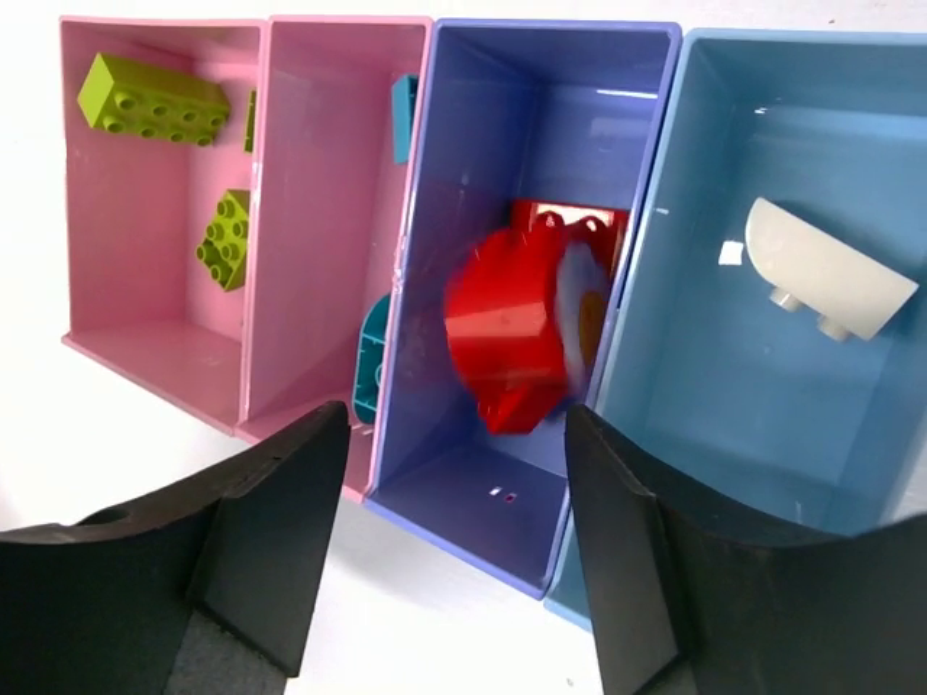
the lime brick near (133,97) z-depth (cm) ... 27.2
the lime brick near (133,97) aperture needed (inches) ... 1.4
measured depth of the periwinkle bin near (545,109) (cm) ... 22.4
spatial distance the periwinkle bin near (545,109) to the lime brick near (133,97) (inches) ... 7.9
